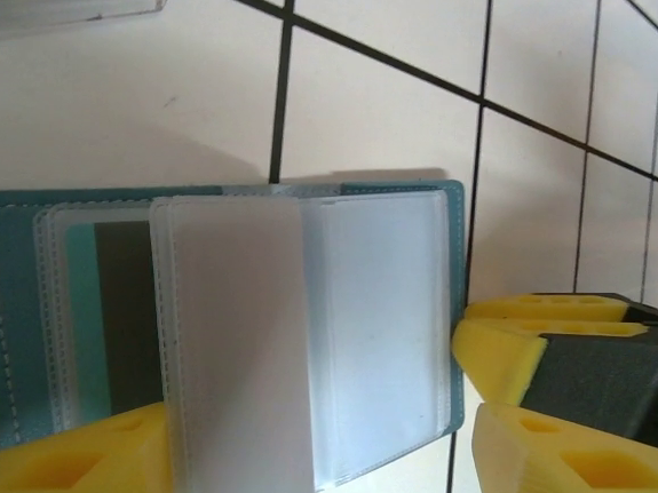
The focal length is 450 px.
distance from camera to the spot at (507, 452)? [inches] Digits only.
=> 3.1
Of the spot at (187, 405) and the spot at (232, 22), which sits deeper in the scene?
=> spot at (232, 22)
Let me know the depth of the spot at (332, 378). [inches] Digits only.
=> 5.6
